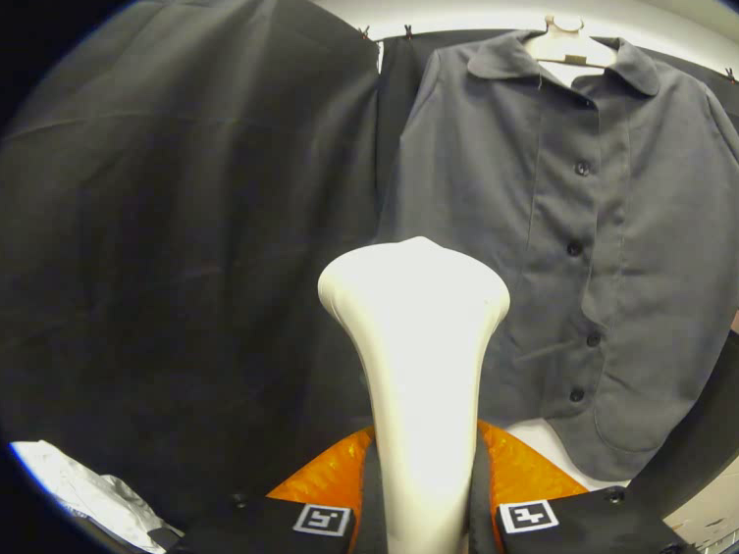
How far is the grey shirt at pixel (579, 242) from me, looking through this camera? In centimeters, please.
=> about 27.8 cm
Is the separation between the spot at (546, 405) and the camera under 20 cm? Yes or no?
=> no
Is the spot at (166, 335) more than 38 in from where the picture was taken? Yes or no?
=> no
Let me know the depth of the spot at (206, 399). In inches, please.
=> about 26.5 in
